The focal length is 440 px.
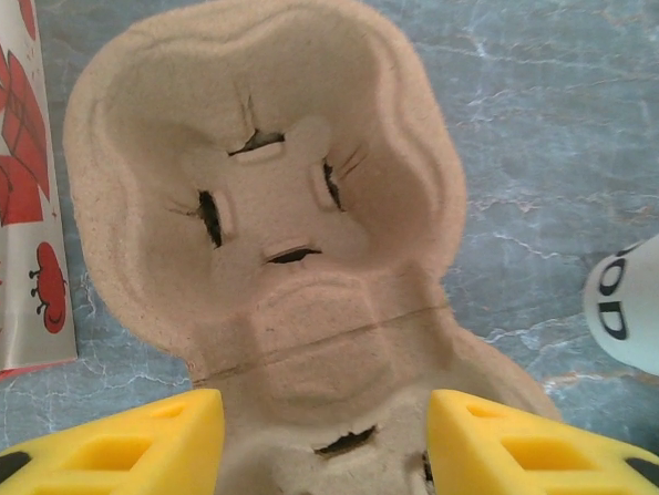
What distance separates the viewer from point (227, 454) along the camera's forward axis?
112 mm

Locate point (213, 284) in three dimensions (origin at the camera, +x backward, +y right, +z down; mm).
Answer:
(-142, -38, 12)

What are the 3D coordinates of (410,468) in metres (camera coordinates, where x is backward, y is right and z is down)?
(-0.141, 0.026, 0.072)

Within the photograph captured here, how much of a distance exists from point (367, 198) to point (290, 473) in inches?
3.59

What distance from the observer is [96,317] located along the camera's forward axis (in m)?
0.203

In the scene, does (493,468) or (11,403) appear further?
(11,403)

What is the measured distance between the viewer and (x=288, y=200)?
0.526 ft

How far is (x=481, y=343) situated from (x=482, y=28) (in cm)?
21.3

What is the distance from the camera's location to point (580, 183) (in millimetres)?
241

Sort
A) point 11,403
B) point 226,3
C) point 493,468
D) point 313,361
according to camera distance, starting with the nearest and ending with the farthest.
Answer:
point 493,468 → point 313,361 → point 226,3 → point 11,403

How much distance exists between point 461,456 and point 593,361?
0.187 metres

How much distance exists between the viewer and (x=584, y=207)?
238mm

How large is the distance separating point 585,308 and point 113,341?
0.768 feet

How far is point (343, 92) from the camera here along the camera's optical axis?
0.148 m

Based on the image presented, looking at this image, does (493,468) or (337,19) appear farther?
(337,19)

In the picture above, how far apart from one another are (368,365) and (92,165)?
0.299ft

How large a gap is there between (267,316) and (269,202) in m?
0.059

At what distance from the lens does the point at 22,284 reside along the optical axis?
158mm

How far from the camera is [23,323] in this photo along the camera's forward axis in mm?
156

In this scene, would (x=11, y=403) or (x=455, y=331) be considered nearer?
(x=455, y=331)

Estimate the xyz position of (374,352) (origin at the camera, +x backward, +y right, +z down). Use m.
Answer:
(-0.110, 0.011, 0.026)

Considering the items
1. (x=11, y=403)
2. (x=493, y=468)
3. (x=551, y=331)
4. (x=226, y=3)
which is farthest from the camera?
(x=551, y=331)

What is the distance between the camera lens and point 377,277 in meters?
0.120
